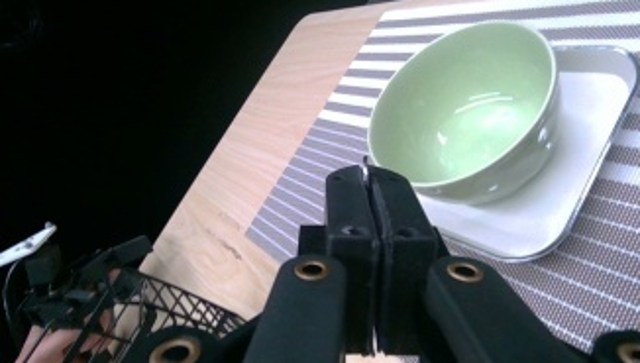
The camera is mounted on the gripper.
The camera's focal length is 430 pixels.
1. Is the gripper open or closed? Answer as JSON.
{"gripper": "closed"}
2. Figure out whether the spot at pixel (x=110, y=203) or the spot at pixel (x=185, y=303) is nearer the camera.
The spot at pixel (x=185, y=303)
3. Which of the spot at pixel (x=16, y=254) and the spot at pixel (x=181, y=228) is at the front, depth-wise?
The spot at pixel (x=16, y=254)
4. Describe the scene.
A green bowl rests on a white tray with a dark rim, on a striped grey and white mat. The mat lies on a light wooden table, and a black gripper reaches in from the bottom. A black mesh structure is at the lower left, and the area beyond the table is dark.
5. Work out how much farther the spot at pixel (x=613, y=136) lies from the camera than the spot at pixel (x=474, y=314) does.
17.7 centimetres
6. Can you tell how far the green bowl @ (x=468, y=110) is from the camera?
31.1 centimetres
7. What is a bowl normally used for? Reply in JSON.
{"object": "bowl", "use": "holding food such as soup, cereal or salad"}
